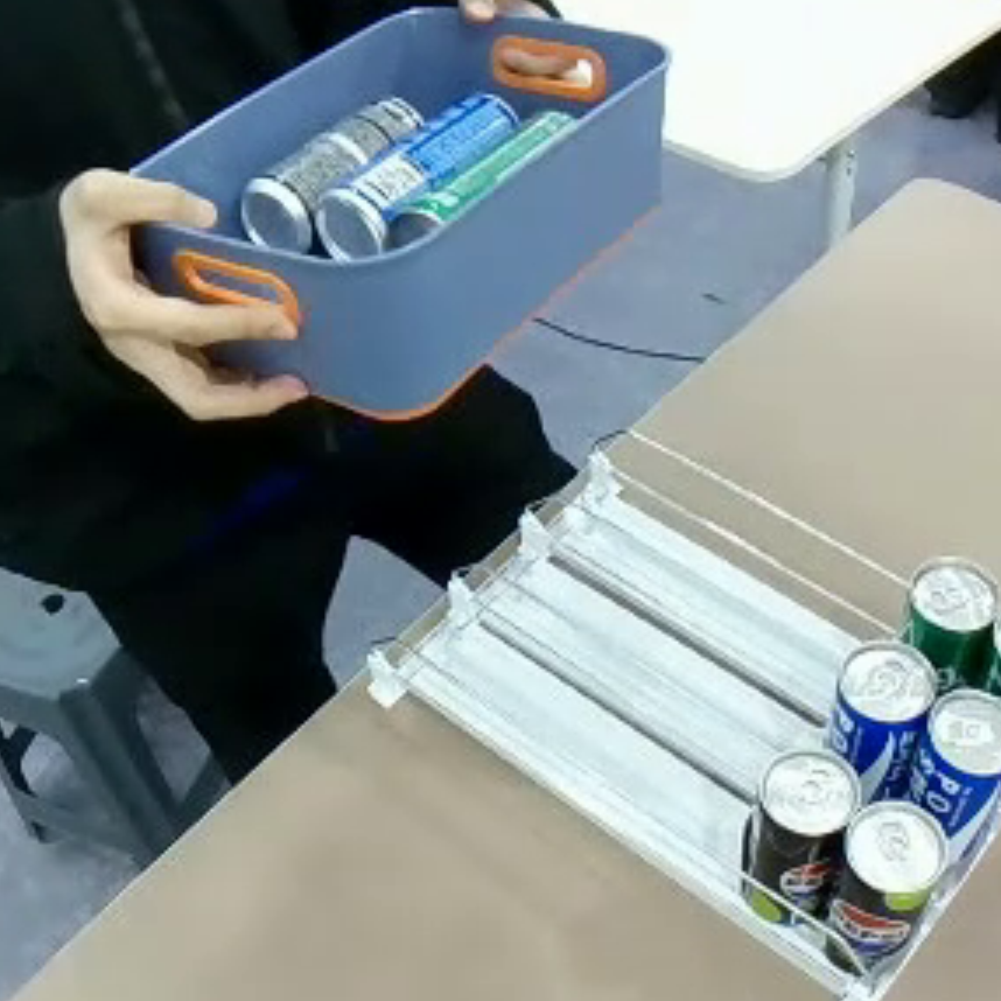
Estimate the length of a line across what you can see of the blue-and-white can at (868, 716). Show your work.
Actual span ≈ 4.9 cm
Edge pixels: (833, 705), (923, 735)
Apparent span = √((923 - 833)² + (735 - 705)²) = 95 px
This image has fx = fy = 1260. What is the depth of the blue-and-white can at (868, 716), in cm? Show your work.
Depth = focal length × actual span / apparent span = 1260 × 4.9 / 95 = 65.0 cm
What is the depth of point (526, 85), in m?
0.692
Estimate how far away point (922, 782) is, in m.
0.637
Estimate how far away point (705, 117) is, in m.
1.214
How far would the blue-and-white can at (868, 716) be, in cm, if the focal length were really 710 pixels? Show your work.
Depth = focal length × actual span / apparent span = 710 × 4.9 / 95 = 36.6 cm
